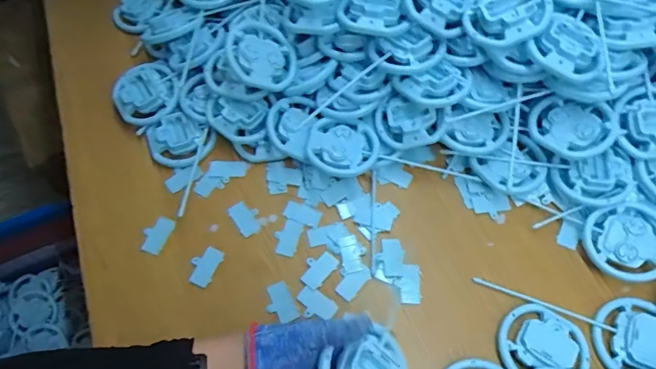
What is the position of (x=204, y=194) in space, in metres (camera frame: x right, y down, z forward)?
(-0.182, 0.014, 0.677)

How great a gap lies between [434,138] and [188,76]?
1.299 feet

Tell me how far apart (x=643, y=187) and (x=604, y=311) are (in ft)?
0.608

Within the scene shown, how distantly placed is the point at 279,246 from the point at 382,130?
0.223 meters

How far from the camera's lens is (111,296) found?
610 millimetres

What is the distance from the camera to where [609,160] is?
2.040ft

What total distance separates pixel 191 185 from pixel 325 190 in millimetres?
200

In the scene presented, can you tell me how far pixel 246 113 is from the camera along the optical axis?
2.226 feet

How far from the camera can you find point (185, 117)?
711 mm

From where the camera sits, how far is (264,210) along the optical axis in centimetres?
65.7

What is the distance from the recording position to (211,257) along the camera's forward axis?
0.628m

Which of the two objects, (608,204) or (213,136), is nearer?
(608,204)

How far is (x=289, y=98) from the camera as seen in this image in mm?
681

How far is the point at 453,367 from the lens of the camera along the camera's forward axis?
555mm

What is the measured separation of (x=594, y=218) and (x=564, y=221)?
3.7 cm

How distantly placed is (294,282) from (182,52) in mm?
393

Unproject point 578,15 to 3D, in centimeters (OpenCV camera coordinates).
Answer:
(34.0, -23.0, 62.2)

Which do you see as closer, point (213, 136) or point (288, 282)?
point (288, 282)

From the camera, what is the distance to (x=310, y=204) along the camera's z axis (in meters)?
0.664

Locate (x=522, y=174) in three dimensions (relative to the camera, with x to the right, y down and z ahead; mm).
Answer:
(277, -15, 650)

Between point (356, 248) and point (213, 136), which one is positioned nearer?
point (356, 248)
